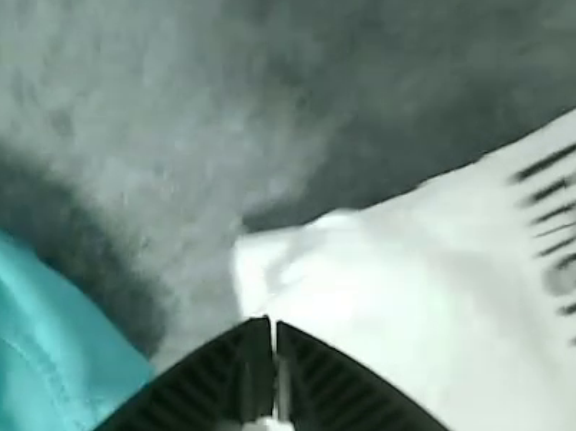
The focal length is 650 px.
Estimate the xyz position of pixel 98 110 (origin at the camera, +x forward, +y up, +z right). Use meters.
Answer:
(0.170, 0.027, -0.049)

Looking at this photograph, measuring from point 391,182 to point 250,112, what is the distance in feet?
0.137

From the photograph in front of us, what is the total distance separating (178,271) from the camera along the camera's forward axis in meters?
0.183

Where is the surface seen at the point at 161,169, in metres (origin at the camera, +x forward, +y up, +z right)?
(0.174, 0.012, -0.034)

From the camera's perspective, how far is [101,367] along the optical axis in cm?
16.2

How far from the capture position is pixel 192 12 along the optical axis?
0.161 metres

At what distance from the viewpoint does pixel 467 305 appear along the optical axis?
0.171 m

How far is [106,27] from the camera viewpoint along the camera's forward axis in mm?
163

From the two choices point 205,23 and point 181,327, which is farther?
point 181,327

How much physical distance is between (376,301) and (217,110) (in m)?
0.065

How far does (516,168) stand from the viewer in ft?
0.542

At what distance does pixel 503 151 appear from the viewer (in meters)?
0.165

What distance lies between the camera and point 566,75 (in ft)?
0.530

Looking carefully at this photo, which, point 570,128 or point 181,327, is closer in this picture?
point 570,128

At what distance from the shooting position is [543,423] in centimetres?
18.2

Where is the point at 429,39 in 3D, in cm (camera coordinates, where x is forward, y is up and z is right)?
(16.0, 4.4, 3.5)

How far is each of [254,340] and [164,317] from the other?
7.3 centimetres

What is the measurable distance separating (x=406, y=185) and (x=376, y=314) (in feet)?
0.116

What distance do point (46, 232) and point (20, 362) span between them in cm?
3.9
